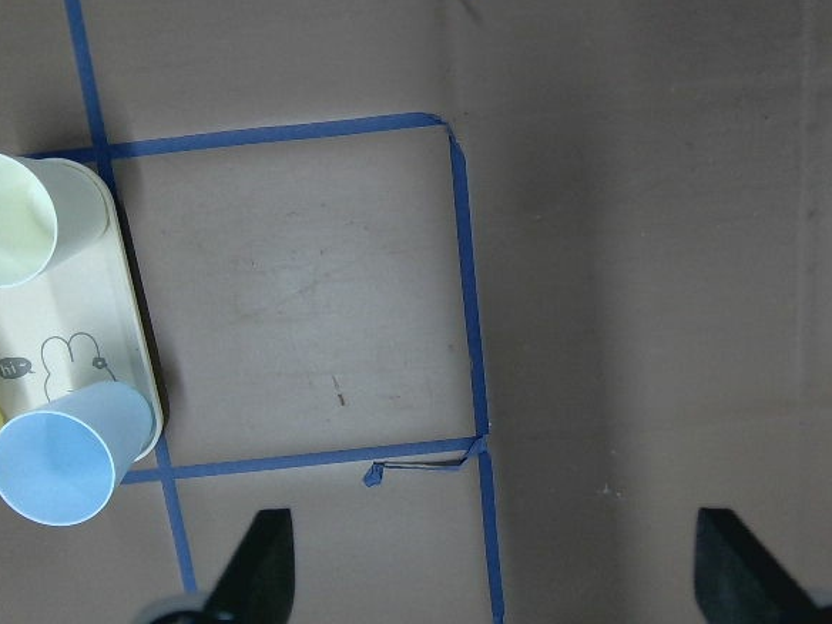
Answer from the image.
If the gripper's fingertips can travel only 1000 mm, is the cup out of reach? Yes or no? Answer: No.
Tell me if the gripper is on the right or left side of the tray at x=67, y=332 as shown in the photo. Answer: Right.
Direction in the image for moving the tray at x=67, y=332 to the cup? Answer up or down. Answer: Down.
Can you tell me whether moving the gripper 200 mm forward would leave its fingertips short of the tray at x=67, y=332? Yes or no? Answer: Yes.
